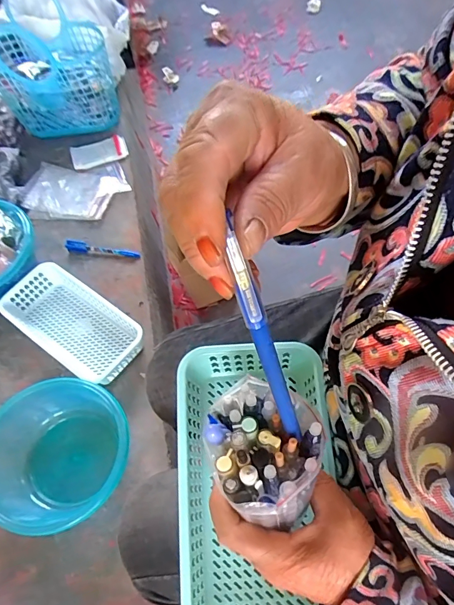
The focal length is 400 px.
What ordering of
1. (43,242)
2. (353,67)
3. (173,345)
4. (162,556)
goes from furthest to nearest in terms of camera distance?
(353,67), (43,242), (173,345), (162,556)

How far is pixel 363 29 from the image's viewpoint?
144.0 cm

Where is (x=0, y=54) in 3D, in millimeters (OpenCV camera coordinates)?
(-509, -547, 1113)

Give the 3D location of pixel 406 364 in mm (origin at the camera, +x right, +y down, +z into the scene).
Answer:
(87, 31, 180)

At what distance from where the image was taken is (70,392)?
656mm

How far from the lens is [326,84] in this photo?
1.332 meters

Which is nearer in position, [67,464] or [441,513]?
[441,513]

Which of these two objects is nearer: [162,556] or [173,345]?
[162,556]

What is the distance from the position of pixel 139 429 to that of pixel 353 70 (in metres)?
1.274

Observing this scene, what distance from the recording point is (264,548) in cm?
22.0

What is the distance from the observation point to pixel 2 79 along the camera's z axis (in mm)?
1022

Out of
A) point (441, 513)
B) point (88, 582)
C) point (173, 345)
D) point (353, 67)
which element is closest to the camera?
point (441, 513)

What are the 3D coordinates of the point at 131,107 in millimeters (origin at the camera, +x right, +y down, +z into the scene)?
(-234, -484, 1182)

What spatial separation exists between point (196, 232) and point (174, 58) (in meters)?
1.622

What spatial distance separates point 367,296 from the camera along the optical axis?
0.711 ft

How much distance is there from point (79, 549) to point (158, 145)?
3.704 feet

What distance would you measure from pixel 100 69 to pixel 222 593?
1067 millimetres

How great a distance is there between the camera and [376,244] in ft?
0.814

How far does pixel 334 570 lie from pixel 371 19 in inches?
66.58

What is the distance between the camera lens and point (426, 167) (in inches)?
8.86

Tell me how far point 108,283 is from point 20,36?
25.87 inches

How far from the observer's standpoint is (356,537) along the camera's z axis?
21.9 centimetres

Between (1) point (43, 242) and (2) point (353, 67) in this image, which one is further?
(2) point (353, 67)
